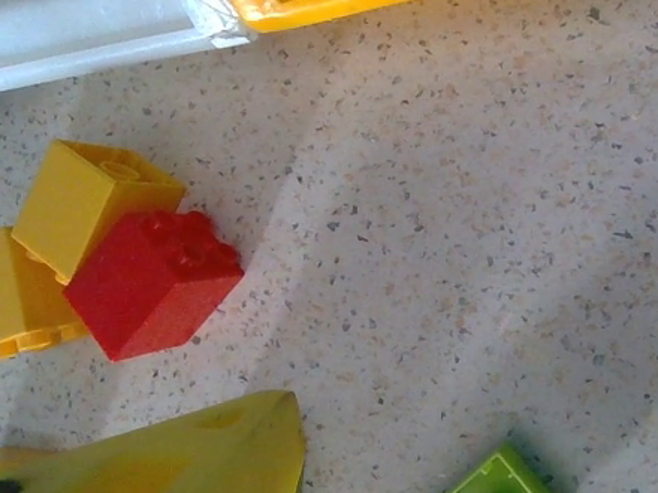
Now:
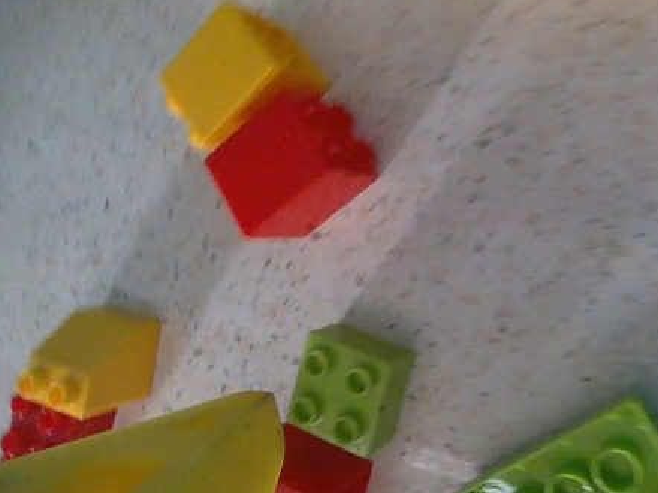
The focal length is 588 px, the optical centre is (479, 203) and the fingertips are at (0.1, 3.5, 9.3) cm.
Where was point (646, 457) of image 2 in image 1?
out of view
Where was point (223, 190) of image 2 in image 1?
[84, 318]
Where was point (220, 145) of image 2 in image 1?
[75, 274]
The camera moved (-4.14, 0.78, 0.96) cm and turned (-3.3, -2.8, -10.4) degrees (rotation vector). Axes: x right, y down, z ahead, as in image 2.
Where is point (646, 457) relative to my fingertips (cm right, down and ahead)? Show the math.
Same point in image 1: out of view, so can't triangulate
Depth by eye ~ 16.4 cm
Right of the camera = (x - centre x) * depth / focal length = (646 - 479) * 16.4 / 588 = 4.7 cm
Down from the camera = (y - centre y) * depth / focal length = (457 - 203) * 16.4 / 588 = 7.1 cm
From the fingertips = (right, down, depth) - fingertips = (4.7, 7.1, 16.4) - (0.1, 3.5, 9.3) = (4.6, 3.6, 7.1) cm
If I closed now, would that point be between the fingertips? no
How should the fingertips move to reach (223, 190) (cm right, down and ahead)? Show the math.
Same point in image 1: (84, 318)
Lens distortion: small
With the camera's turn undone = (84, 318) rotated by (3.3, 2.8, 10.4) degrees = (116, 213)
Shift in x = 116 - 223 = -107 px
Pixels from centre = 116 - 479 = -363 px
Depth = (focal length * move right - pixels from centre * move ahead) / shift = (588 * (-4.14) - (-363) * 0.96) / (-107) = (-2434.32 - (-348.48)) / (-107) = -2085.84 / (-107) = 19.5 cm
Right of the camera = (x - centre x) * depth / focal length = (223 - 479) * 19.5 / 588 = -8.5 cm
Down from the camera = (y - centre y) * depth / focal length = (190 - 203) * 19.5 / 588 = -0.4 cm
From the fingertips = (right, down, depth) - fingertips = (-8.5, -0.4, 19.5) - (0.1, 3.5, 9.3) = (-8.6, -3.9, 10.2) cm
If I closed now, would that point be between the fingertips? no
